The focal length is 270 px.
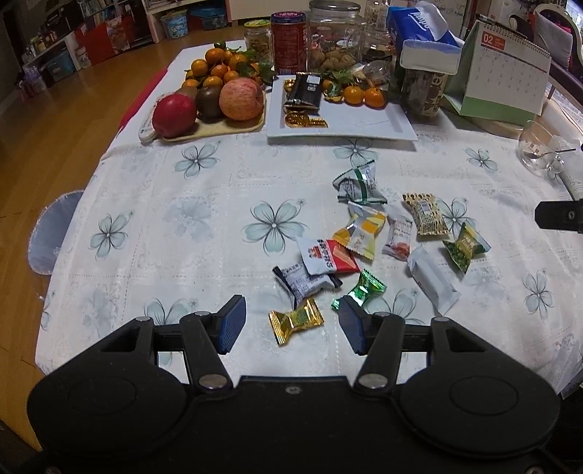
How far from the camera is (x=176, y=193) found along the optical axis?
1.240 feet

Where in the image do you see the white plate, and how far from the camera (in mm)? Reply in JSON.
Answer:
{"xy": [364, 120], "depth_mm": 455}

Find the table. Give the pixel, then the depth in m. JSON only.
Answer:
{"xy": [204, 218], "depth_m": 0.353}

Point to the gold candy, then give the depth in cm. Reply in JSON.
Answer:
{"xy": [296, 320], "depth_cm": 26.6}

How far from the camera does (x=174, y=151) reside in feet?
1.41

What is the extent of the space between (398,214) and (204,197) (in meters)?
0.27

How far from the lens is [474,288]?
11.47 inches

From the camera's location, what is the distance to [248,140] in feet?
1.40

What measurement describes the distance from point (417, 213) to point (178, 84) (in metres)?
0.64

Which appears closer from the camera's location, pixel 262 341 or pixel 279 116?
pixel 262 341

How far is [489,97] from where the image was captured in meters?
0.39

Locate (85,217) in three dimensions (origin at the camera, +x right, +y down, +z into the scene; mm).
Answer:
(-358, -34, 362)

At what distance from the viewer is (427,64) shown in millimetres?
337

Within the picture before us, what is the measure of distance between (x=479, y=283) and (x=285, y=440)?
0.35 meters

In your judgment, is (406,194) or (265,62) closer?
(406,194)

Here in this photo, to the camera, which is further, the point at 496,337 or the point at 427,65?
the point at 427,65

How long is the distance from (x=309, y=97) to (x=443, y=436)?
0.52 meters

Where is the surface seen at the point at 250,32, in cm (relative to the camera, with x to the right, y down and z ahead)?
(-11.0, -50.5, 52.3)

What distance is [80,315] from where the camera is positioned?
0.912ft

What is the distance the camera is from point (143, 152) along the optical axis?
433 millimetres
